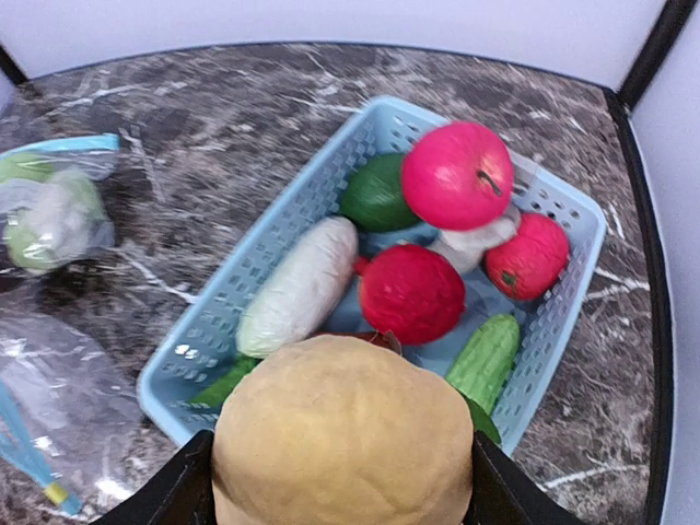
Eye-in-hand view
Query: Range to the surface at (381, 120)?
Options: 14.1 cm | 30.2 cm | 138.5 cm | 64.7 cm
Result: 30.2 cm
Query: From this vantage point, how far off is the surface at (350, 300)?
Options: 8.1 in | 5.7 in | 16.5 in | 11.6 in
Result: 11.6 in
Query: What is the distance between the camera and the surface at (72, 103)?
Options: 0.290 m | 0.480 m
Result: 0.480 m
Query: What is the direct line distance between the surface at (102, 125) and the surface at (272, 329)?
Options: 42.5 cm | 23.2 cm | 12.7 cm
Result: 42.5 cm
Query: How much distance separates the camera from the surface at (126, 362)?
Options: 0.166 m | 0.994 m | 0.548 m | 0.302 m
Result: 0.302 m
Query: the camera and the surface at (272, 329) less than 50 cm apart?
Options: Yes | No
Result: Yes
